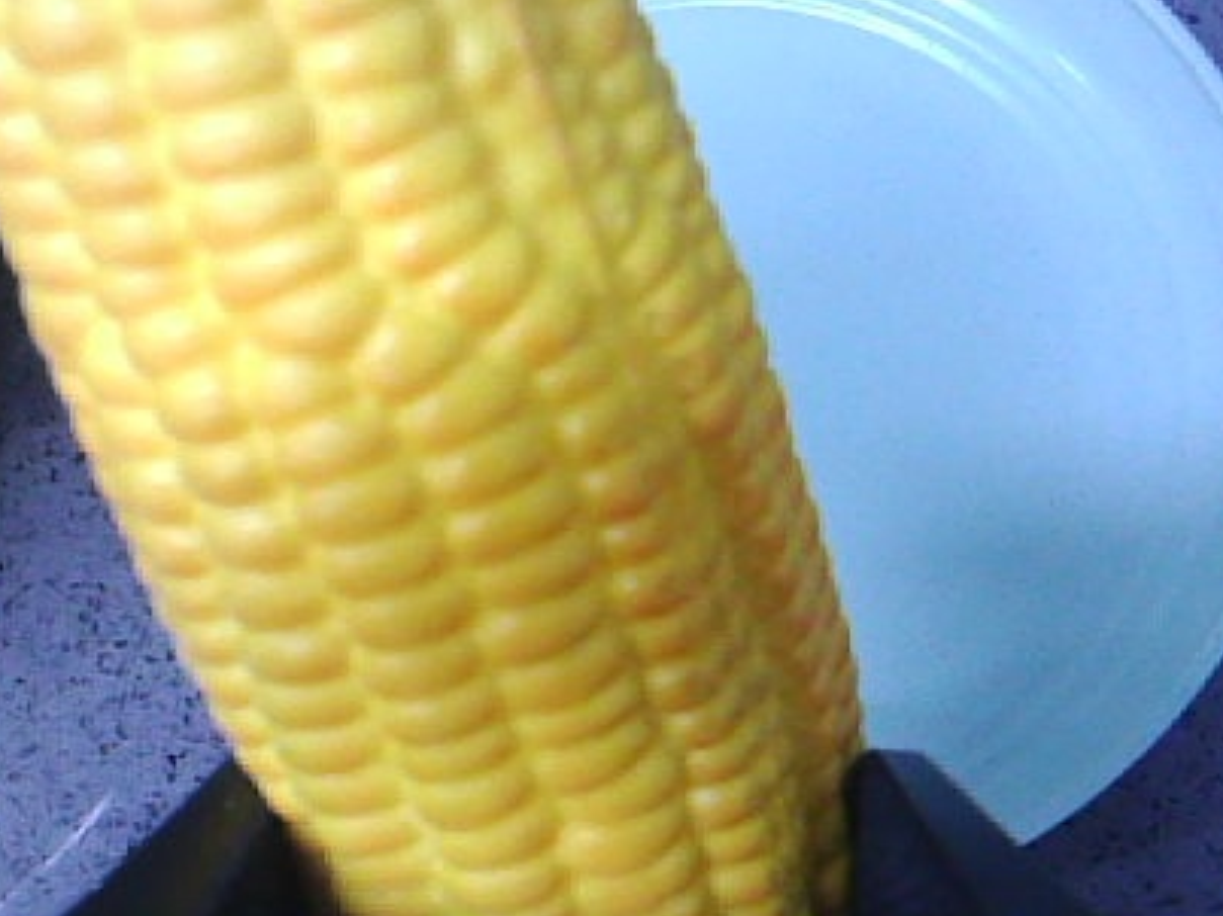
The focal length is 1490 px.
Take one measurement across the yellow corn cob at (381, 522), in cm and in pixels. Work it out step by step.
Real size ≈ 4.2 cm
Opposite edges: (162, 610), (765, 370)
Size in pixels = √((765 − 162)² + (610 − 370)²) = 649 px
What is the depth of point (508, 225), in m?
0.083
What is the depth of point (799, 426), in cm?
26.1
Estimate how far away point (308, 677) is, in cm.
9.3
